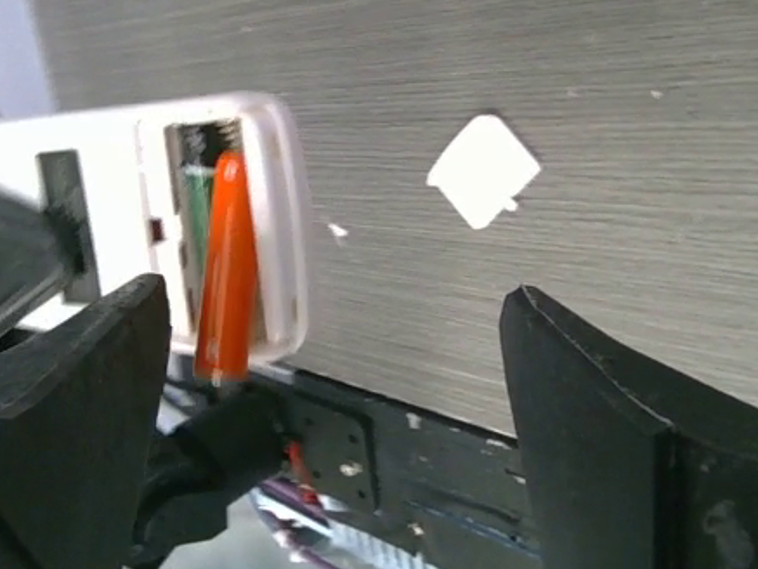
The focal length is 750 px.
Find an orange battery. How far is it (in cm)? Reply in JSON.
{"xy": [229, 274], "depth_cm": 14.4}
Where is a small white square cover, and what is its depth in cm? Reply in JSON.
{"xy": [484, 167], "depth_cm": 34.3}
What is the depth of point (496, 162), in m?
0.337
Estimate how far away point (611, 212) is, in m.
0.309
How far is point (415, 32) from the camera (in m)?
0.350
